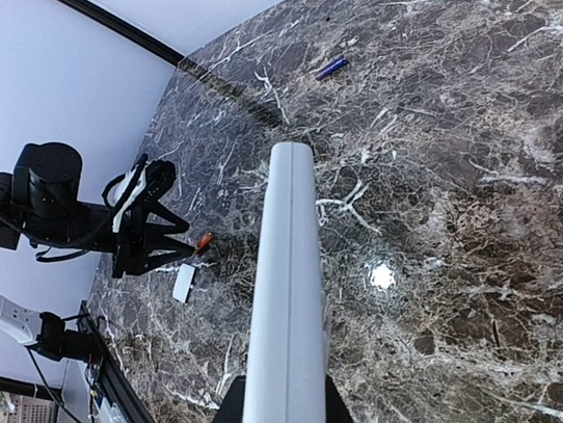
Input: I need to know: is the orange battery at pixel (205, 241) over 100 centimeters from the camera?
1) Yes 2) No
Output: 2) No
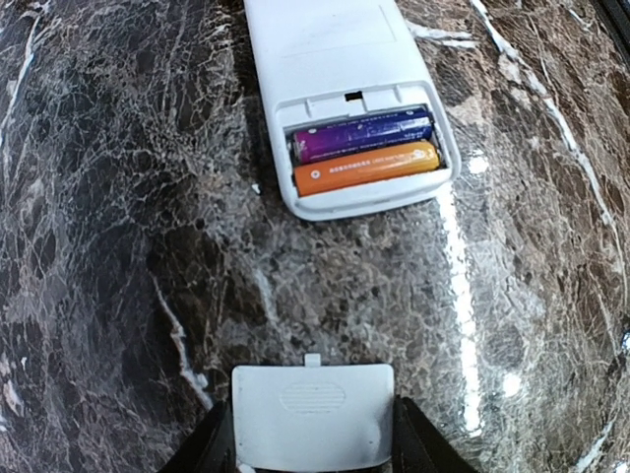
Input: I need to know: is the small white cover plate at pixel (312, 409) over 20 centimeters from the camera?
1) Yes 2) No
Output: 2) No
